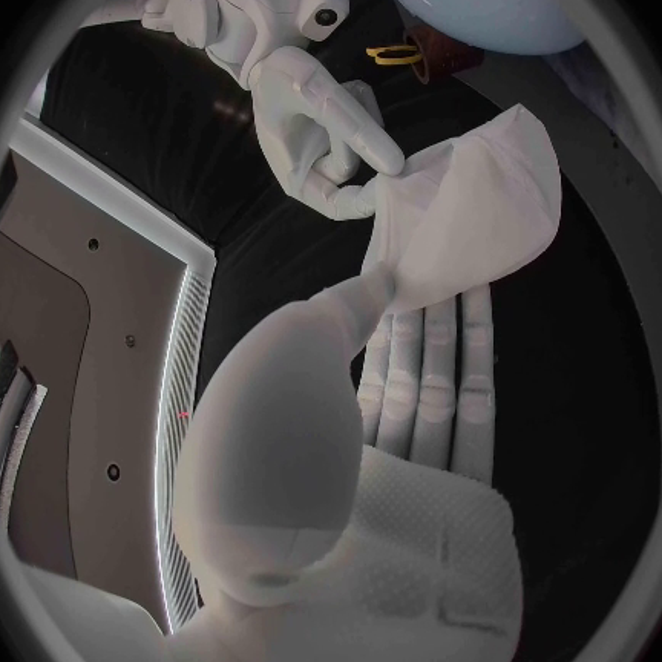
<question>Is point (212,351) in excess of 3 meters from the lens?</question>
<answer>No</answer>
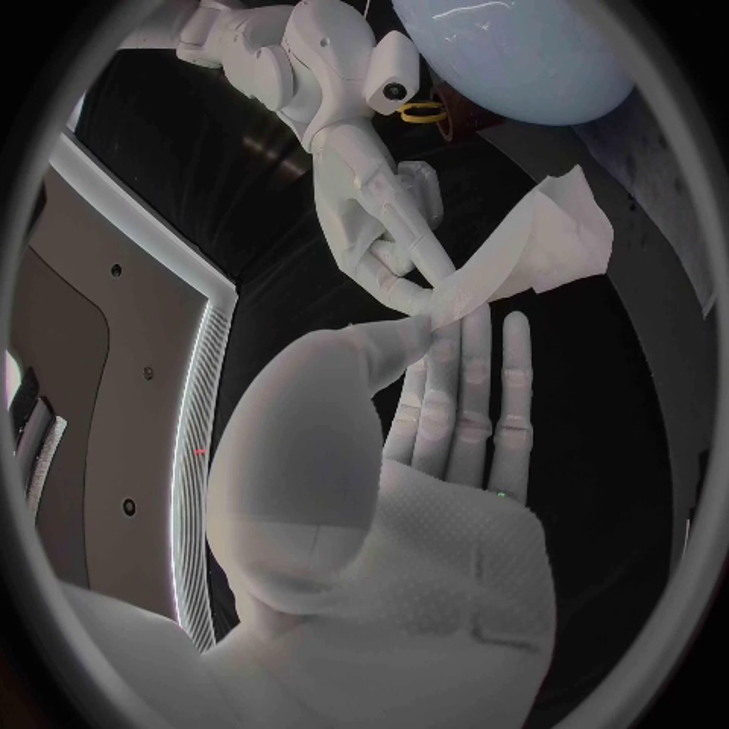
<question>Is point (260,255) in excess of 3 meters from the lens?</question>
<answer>No</answer>
